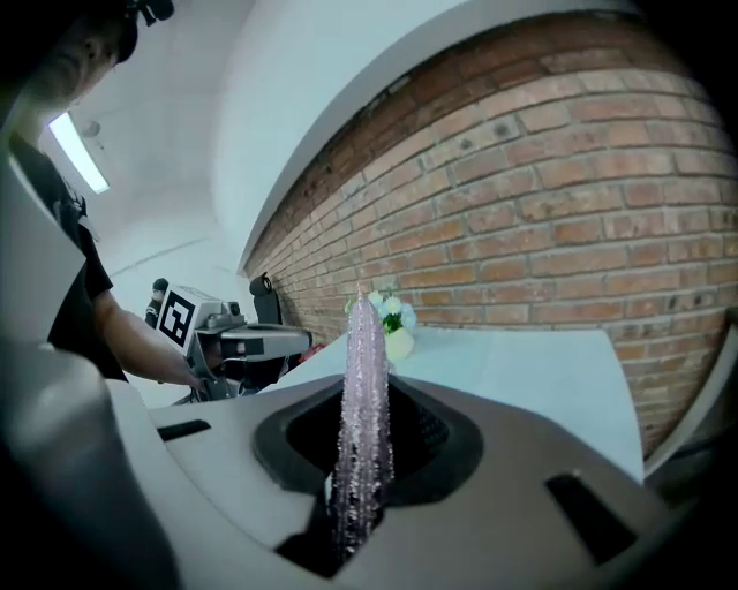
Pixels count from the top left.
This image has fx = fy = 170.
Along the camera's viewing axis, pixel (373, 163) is 44.6 cm out.
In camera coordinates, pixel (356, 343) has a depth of 8.9 cm.
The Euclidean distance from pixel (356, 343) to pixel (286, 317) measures 169.2 cm.
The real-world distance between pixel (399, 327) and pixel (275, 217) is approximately 105.0 cm.
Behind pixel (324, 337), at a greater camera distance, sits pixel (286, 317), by 43.3 cm.
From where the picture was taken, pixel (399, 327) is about 42.8 cm away.
